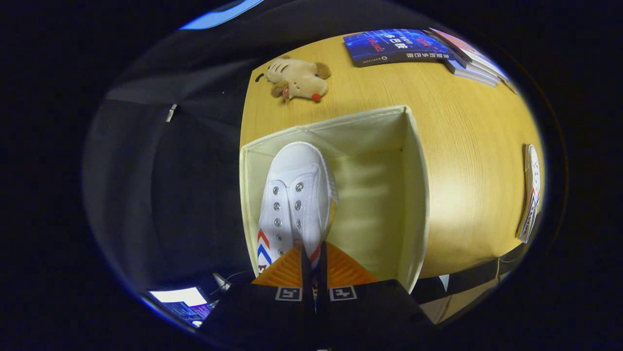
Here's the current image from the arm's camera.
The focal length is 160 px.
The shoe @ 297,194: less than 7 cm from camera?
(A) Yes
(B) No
(B)
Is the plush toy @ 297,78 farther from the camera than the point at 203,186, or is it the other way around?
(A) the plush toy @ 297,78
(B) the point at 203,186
(B)
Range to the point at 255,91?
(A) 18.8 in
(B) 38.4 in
(A)
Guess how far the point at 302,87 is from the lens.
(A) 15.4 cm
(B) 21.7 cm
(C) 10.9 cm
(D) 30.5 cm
(D)
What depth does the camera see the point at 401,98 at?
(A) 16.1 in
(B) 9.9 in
(B)
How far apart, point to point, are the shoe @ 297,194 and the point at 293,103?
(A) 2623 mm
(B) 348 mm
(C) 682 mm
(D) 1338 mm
(B)
